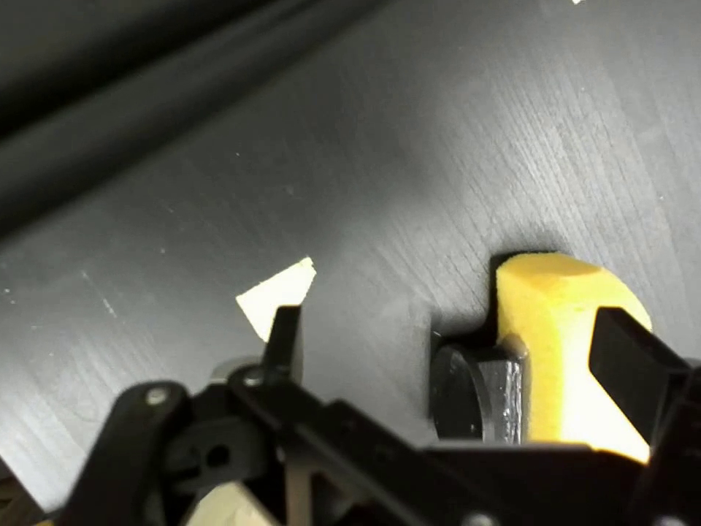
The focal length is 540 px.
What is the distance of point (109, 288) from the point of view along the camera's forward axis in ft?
0.99

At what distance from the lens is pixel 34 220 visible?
0.29 meters

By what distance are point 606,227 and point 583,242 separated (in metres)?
0.01

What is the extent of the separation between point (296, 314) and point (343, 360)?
0.18m

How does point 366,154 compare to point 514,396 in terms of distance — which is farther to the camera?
point 366,154

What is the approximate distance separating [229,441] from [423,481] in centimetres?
5.1

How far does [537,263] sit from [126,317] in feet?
0.76

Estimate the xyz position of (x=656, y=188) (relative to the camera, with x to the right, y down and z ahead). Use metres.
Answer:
(0.171, -0.042, 0.302)

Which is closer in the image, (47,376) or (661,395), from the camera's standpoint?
(661,395)

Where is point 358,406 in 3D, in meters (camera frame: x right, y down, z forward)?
(0.005, 0.087, 0.324)

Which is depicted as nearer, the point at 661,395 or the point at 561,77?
the point at 661,395

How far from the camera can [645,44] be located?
0.937 feet

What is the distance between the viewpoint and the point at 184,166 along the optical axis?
0.29m

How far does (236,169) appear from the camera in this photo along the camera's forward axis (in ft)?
0.96

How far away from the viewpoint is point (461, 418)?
0.27 meters

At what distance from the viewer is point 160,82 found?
11.07 inches

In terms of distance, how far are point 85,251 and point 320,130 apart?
148 millimetres

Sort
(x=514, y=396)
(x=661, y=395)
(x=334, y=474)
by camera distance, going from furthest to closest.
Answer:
(x=514, y=396)
(x=661, y=395)
(x=334, y=474)

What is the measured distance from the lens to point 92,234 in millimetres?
297

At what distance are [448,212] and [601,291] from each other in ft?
0.30

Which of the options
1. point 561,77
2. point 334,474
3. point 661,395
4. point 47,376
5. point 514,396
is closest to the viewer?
point 334,474

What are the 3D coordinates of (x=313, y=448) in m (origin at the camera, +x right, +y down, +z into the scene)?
(-0.006, 0.030, 0.087)

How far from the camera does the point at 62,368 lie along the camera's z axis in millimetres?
312
